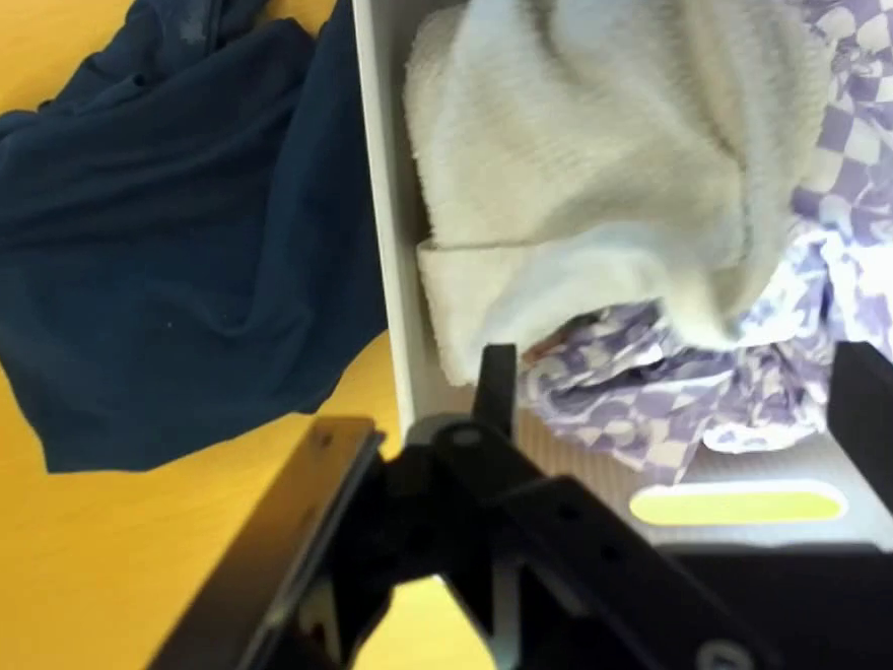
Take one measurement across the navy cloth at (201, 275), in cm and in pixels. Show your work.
Physical span ≈ 21.2 cm
Edge pixels: (117, 33), (254, 427)
Span in pixels = √((254 − 117)² + (427 − 33)²) = 417 px
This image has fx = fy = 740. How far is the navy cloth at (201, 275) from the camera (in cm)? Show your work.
Depth = focal length × physical span / span in pixels = 740 × 21.2 / 417 = 37.6 cm
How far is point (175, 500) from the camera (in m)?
0.464
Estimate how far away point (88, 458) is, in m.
0.393
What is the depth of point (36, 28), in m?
0.403
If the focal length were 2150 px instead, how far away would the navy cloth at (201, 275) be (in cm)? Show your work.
Depth = focal length × physical span / span in pixels = 2150 × 21.2 / 417 = 109.3 cm
